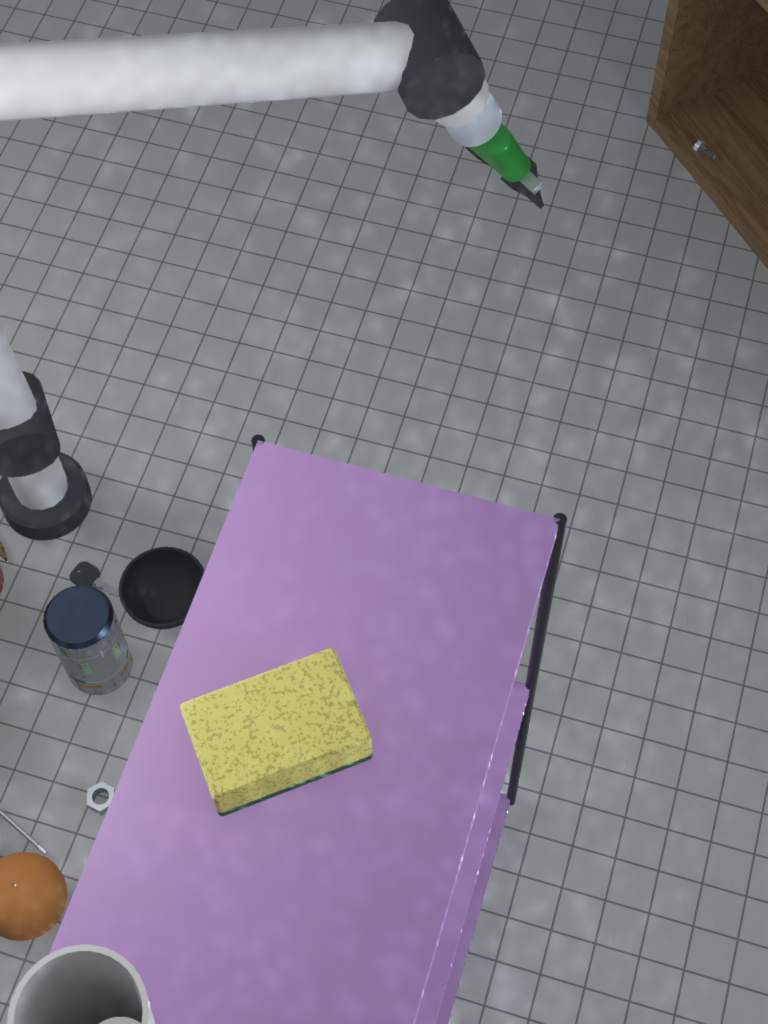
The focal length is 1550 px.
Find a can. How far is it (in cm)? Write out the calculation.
Pixel: (88, 639)
Edge pixels: (57, 655), (119, 625)
Span in pixels = √((119 − 57)² + (655 − 625)²) = 69 px
Physical span ≈ 6.4 cm
Depth = focal length × physical span ÷ span in pixels = 1550 × 6.4 ÷ 69 = 143.8 cm
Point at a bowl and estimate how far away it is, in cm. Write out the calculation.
Pixel: (160, 586)
Edge pixels: (142, 624), (173, 547)
Span in pixels = √((173 − 142)² + (624 − 547)²) = 83 px
Physical span ≈ 8.6 cm
Depth = focal length × physical span ÷ span in pixels = 1550 × 8.6 ÷ 83 = 160.6 cm
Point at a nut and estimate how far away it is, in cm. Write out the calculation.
Pixel: (95, 792)
Edge pixels: (93, 810), (103, 783)
Span in pixels = √((103 − 93)² + (810 − 783)²) = 29 px
Physical span ≈ 2.7 cm
Depth = focal length × physical span ÷ span in pixels = 1550 × 2.7 ÷ 29 = 144.3 cm
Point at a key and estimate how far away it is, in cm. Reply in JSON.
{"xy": [90, 577], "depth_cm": 160.0}
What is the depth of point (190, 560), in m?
1.58
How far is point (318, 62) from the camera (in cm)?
121.3
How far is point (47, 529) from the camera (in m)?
1.60
